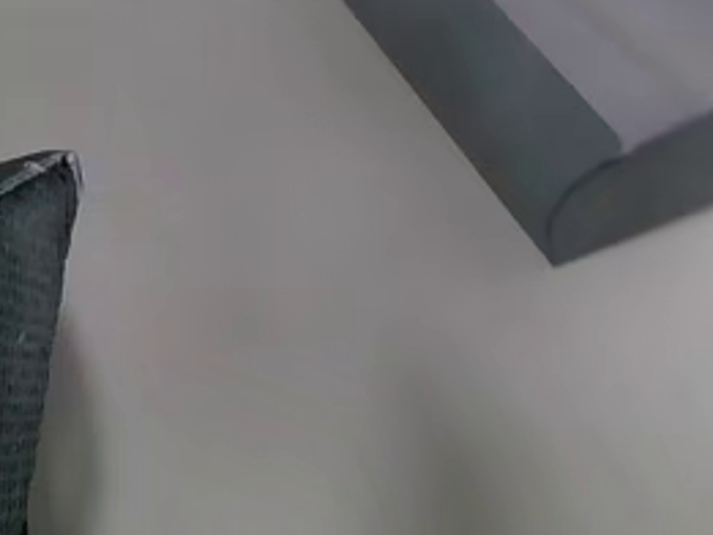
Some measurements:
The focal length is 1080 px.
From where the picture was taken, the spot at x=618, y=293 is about 221mm away.
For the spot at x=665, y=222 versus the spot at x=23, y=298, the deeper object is the spot at x=665, y=222.
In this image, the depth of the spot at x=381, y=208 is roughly 238mm.
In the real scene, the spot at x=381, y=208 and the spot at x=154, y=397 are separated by 67mm, point to point.
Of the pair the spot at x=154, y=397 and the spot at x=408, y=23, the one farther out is the spot at x=408, y=23.
